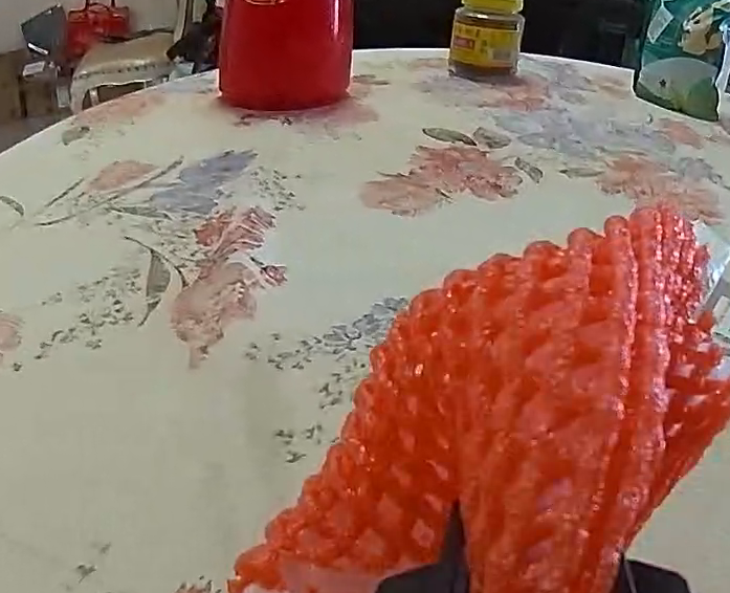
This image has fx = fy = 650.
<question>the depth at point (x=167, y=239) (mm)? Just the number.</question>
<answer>380</answer>
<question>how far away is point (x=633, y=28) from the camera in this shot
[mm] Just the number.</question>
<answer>2431</answer>
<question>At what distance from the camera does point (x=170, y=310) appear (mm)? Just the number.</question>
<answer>315</answer>
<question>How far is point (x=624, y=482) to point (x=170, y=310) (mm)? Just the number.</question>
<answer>271</answer>
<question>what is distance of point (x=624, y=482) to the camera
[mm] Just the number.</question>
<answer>80</answer>
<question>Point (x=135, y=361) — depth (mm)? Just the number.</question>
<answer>280</answer>
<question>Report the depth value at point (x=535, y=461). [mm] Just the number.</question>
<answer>83</answer>
